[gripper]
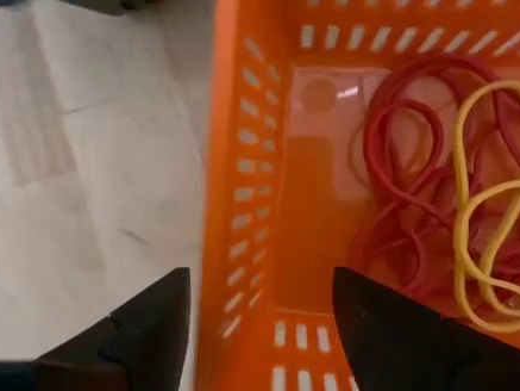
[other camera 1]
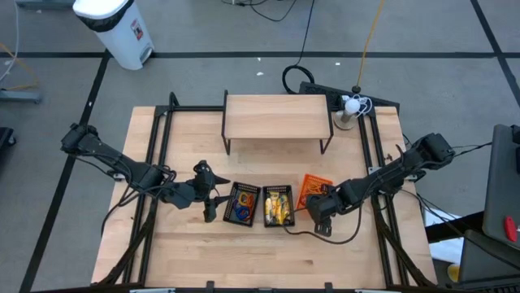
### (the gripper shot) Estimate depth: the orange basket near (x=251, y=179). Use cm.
9.7

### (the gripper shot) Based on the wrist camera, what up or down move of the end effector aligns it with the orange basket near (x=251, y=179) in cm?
up by 3.0

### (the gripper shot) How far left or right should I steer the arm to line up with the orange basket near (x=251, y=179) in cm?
left by 0.3

